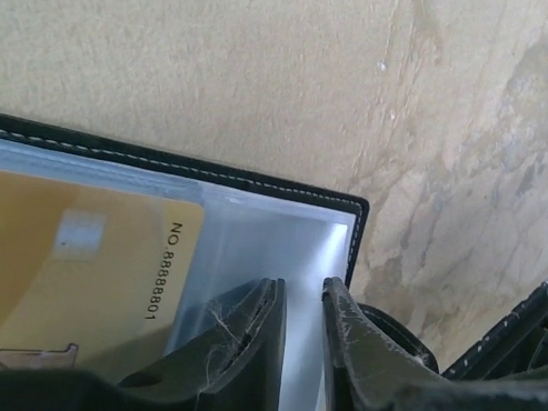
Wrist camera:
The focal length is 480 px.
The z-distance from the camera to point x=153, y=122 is 4.7 in.
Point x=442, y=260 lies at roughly 8.9 in from the camera.
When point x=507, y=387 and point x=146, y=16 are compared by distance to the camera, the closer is point x=507, y=387.
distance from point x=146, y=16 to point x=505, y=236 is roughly 9.2 in
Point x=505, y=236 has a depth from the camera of 10.5 in.
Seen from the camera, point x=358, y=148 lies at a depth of 6.6 in.
